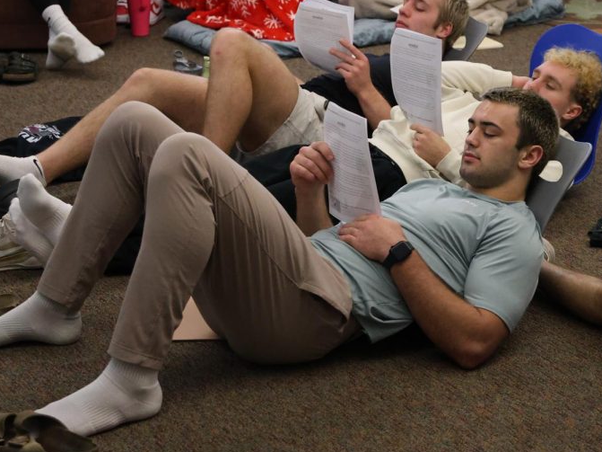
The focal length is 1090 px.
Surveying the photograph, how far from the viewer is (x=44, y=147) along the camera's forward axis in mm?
3344

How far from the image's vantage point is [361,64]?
9.84 feet

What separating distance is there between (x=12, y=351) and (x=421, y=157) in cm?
107

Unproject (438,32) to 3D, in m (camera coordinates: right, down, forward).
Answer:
(0.40, -0.56, 3.14)

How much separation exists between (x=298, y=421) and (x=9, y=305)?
77cm

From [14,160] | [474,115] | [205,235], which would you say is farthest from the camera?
[14,160]

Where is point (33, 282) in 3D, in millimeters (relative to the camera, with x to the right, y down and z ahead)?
(-641, 135, 2672)

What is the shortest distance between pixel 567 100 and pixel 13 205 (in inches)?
58.5

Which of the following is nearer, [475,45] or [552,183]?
[552,183]

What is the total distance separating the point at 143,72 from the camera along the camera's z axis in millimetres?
3048

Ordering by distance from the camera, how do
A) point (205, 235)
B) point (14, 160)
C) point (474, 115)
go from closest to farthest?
point (205, 235), point (474, 115), point (14, 160)

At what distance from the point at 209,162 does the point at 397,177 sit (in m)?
0.81

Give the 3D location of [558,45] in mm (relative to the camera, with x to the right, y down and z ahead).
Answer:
(835, -585, 3490)

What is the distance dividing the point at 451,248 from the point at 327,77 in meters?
1.08

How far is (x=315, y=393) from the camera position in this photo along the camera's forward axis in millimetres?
2208

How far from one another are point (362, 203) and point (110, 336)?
0.64 m

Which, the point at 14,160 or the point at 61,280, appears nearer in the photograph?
the point at 61,280

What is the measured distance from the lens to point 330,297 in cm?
210

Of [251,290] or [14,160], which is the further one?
[14,160]

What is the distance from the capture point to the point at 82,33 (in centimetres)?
485

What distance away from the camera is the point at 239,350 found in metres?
2.24

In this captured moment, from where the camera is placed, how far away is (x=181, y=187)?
1935 millimetres

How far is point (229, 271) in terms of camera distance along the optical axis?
2031 mm
